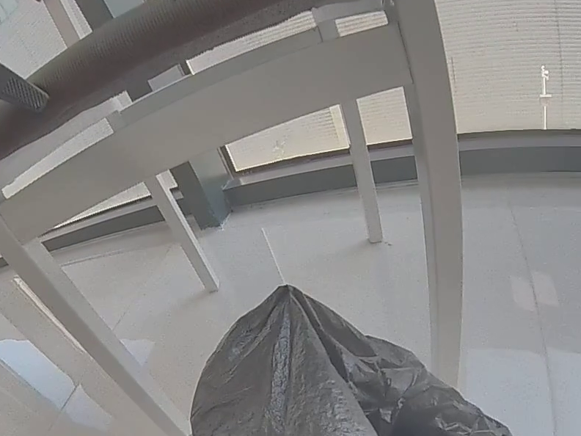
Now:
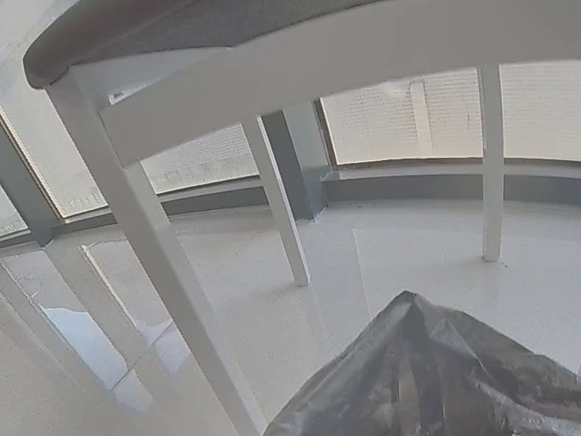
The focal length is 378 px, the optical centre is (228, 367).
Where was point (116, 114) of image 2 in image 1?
[9, 207]
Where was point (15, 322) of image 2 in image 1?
out of view
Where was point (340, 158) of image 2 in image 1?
[238, 165]
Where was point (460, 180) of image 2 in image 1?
[346, 169]
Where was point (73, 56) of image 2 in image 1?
out of view
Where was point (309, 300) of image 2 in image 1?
[219, 303]
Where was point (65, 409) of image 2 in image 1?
out of view
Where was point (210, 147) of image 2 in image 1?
hidden
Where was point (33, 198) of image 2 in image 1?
out of view
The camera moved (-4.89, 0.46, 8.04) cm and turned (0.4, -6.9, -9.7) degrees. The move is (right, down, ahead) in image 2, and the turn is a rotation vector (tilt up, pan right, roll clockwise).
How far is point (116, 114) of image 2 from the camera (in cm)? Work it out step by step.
In image 1: (9, 207)
Lens distortion: too large to triangulate
Estimated depth ≈ 20.0 cm
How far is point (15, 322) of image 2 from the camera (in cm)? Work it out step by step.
In image 1: out of view, so can't triangulate
Estimated depth ≈ 113.1 cm
